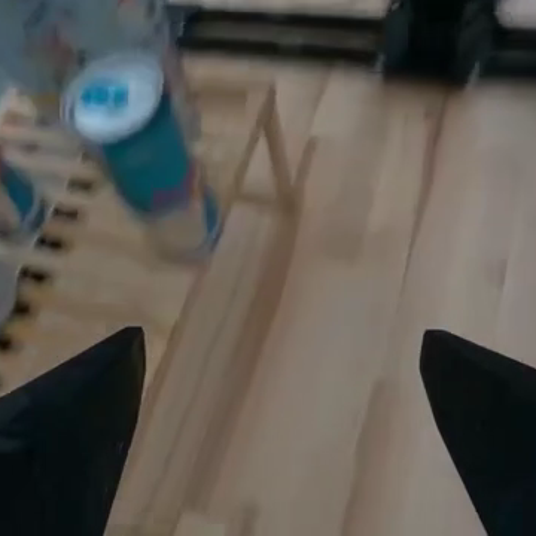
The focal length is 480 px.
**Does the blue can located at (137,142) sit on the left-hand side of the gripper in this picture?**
Yes.

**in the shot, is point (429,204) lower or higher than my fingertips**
Higher.

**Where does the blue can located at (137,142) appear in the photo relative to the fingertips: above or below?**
Above.

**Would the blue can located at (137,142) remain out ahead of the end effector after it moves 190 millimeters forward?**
No.

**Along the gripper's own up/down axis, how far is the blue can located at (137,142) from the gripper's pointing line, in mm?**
Up: 36 millimeters.

